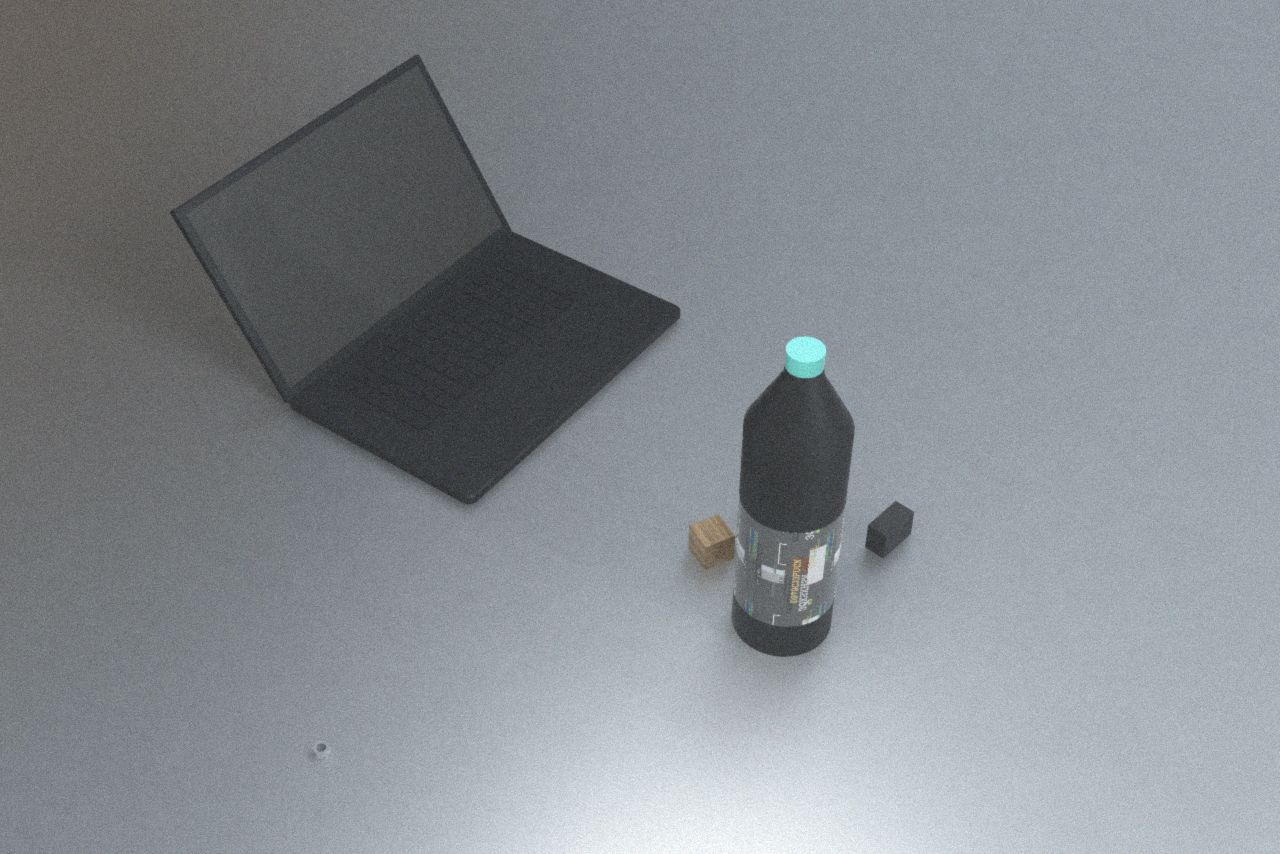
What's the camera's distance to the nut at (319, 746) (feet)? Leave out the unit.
4.6

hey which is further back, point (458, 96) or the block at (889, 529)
point (458, 96)

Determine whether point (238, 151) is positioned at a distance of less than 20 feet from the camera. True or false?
true

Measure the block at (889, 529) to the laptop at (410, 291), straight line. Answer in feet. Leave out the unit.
1.9

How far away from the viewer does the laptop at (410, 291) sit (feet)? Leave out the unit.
5.9

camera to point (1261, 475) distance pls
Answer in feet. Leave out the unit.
5.4

